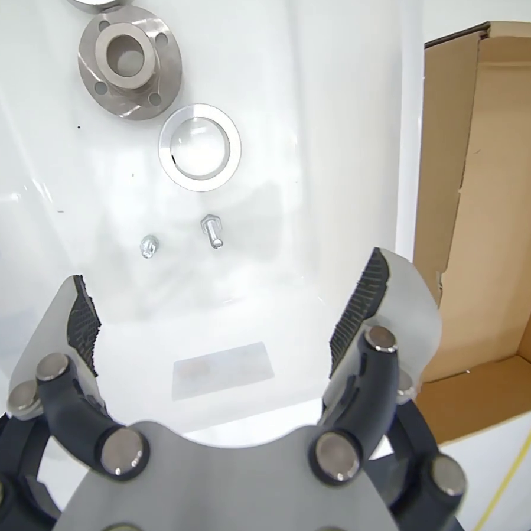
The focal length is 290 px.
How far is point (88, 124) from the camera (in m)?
0.171
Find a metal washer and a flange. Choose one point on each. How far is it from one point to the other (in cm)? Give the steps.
Metal washer: at (195, 111), depth ≈ 17.2 cm
Flange: at (130, 56), depth ≈ 14.4 cm
Offset across the image ≈ 3.3 cm
Depth offset = 17.2 - 14.4 = 2.8 cm
Distance = √(offset across the image² + depth offset²) = √(3.3² + 2.8²) = 4.3 cm
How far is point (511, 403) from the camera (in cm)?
26.4
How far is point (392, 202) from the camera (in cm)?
21.6
